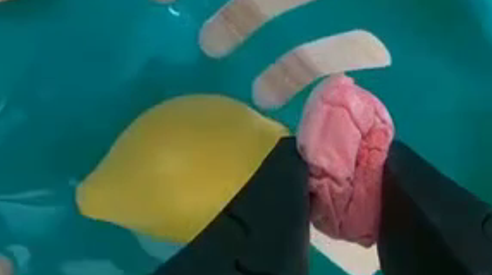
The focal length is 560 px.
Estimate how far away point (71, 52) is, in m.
0.180
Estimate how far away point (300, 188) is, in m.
0.084
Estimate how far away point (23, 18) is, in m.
0.175
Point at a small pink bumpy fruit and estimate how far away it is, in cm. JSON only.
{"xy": [344, 171], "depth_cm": 9.0}
